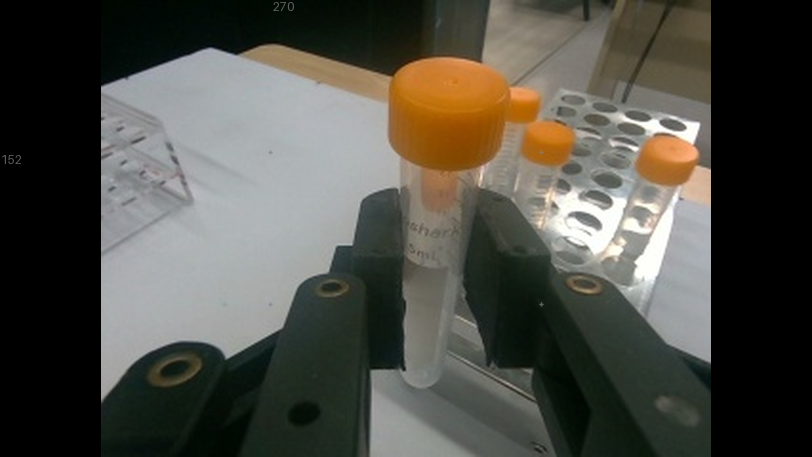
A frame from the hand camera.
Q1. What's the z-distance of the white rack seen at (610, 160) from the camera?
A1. 258 millimetres

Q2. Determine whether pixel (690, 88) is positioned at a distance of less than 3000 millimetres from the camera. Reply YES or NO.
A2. YES

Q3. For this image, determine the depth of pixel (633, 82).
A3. 1317 millimetres

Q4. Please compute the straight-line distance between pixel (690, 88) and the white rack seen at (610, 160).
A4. 1309 millimetres

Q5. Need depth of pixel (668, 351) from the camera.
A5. 57 millimetres

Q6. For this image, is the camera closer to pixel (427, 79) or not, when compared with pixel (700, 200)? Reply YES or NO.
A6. YES

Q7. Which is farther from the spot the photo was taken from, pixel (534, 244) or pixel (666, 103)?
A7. pixel (666, 103)

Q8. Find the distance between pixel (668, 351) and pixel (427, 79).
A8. 51 millimetres

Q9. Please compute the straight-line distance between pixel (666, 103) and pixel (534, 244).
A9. 2246 millimetres

